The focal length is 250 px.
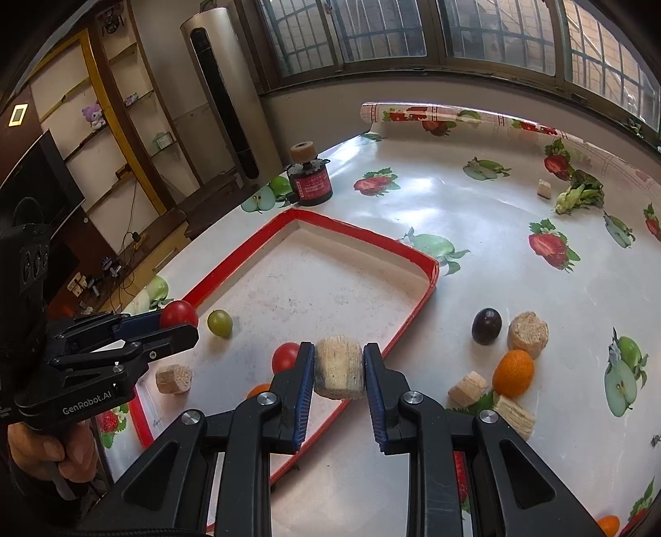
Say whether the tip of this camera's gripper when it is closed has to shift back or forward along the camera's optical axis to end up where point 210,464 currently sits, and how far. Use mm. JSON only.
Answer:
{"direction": "back", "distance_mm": 71}

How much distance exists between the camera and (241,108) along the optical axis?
140.3cm

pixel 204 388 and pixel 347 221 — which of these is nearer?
pixel 204 388

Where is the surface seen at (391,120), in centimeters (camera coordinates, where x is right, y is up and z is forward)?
(10.4, 31.9, 41.2)

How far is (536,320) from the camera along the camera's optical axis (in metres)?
0.152

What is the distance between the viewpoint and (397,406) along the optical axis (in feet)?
0.251

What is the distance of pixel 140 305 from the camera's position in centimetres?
29.2

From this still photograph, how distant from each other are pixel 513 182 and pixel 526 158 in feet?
0.362

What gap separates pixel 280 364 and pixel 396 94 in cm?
142.8

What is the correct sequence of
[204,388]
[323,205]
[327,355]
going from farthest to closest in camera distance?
[323,205]
[204,388]
[327,355]

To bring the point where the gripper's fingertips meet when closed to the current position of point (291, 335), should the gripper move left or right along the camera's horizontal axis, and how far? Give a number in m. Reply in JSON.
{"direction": "left", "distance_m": 0.042}

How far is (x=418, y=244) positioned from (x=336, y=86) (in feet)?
4.959

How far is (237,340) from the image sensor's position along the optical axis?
0.769 ft

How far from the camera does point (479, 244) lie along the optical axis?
0.814 ft

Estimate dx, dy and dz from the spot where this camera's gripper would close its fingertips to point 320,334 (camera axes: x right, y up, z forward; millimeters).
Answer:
(-16, -7, 90)

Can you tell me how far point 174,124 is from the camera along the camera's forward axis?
4.460 ft

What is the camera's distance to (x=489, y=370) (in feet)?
0.543

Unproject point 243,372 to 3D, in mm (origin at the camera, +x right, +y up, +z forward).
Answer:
(-85, -80, 210)

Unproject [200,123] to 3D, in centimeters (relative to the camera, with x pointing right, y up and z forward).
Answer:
(-109.5, 128.9, 151.7)

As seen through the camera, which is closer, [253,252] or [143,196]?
[253,252]

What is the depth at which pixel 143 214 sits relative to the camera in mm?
1540

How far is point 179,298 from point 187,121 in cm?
198.8

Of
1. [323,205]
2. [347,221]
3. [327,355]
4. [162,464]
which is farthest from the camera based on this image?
[323,205]

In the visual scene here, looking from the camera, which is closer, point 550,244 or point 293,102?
point 550,244

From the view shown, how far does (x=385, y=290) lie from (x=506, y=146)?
41.4 cm

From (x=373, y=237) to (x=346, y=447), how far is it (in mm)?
190

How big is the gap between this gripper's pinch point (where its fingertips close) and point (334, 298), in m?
0.116
